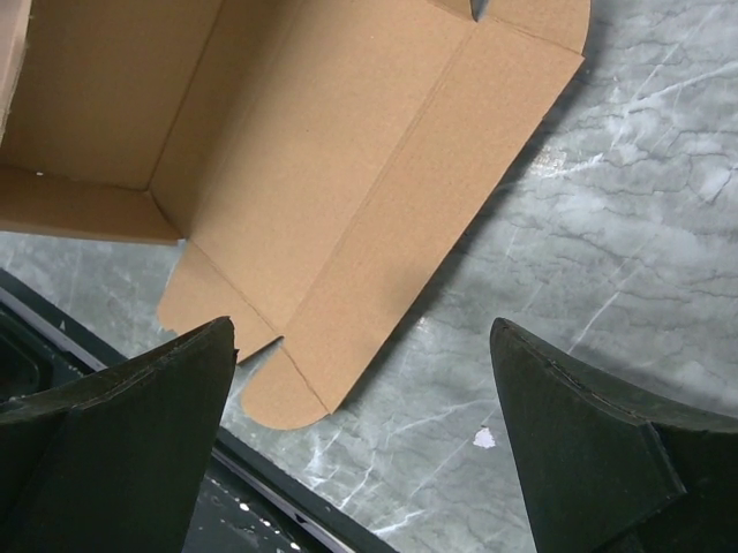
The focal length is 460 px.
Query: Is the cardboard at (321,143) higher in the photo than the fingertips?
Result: Yes.
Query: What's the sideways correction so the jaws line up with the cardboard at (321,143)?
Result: 23 mm left, approximately.
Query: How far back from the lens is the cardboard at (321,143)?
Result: Depth: 223 mm.
